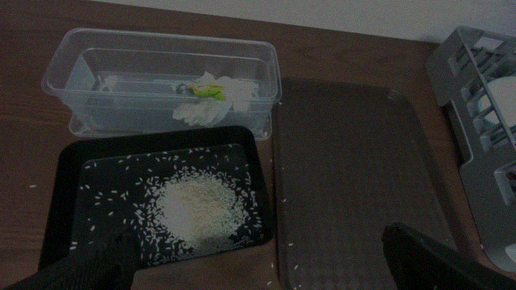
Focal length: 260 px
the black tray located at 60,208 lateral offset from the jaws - 254 mm to the left
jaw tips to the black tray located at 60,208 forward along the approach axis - 190 mm
